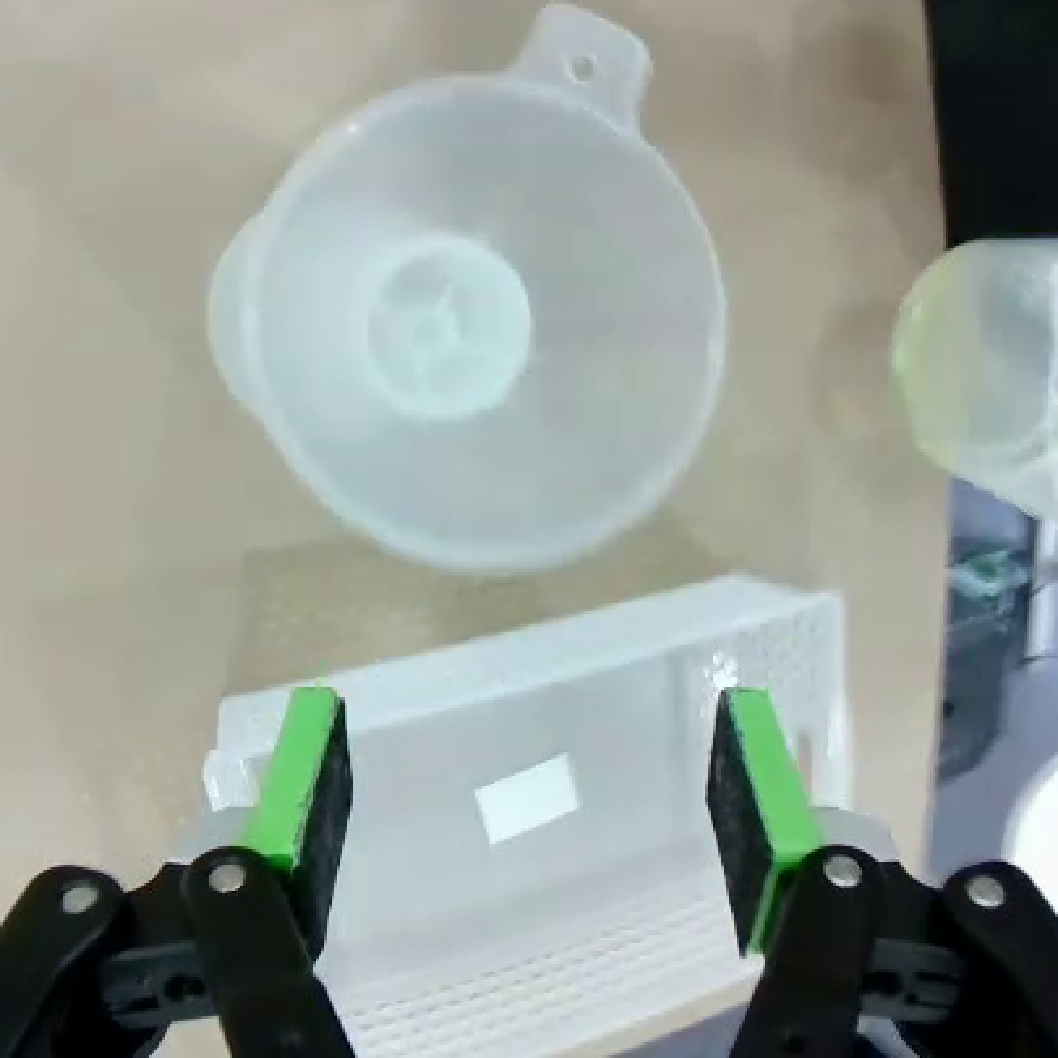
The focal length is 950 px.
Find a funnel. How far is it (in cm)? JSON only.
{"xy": [468, 361], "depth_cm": 24.0}
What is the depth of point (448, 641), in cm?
43.2
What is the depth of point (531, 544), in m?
0.19
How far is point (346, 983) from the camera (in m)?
0.45
